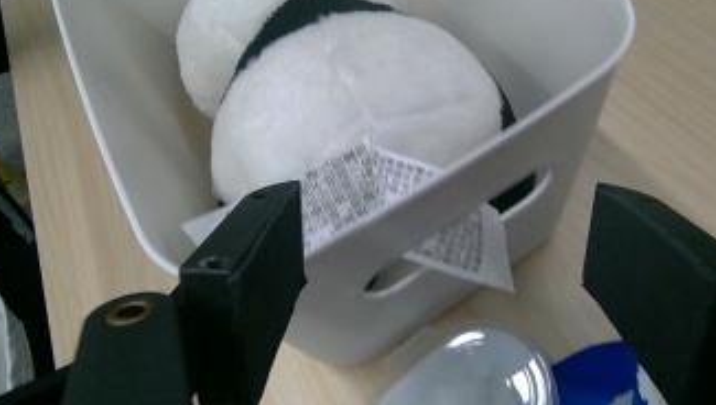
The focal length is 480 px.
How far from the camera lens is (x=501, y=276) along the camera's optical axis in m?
0.173

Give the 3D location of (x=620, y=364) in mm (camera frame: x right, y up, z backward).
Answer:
(110, -68, -195)

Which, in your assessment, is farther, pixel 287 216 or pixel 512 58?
pixel 512 58

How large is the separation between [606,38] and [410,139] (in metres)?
0.083

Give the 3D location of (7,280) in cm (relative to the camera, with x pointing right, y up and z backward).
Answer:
(-31.3, -7.0, -46.0)

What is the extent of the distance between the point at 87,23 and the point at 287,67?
124 mm

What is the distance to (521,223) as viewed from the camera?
209 mm

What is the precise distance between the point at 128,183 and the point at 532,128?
137mm

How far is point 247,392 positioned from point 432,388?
145 millimetres

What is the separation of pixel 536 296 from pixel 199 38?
0.230m

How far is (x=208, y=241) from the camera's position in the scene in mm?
77

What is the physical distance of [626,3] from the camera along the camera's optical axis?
15.3 cm

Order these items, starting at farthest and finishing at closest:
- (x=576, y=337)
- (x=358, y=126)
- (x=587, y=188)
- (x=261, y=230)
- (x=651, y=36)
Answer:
1. (x=651, y=36)
2. (x=587, y=188)
3. (x=576, y=337)
4. (x=358, y=126)
5. (x=261, y=230)

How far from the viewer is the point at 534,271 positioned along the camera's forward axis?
0.263 m

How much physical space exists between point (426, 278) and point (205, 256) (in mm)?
138

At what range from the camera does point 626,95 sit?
307 millimetres

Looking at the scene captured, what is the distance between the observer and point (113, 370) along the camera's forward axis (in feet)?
0.189

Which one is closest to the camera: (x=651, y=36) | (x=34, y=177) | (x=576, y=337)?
(x=576, y=337)

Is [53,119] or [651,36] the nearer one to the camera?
[651,36]

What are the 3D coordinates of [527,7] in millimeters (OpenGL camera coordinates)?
(78, 90, -211)

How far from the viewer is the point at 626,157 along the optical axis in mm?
285

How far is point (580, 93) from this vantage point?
14.5 centimetres

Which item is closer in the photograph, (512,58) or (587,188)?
(512,58)
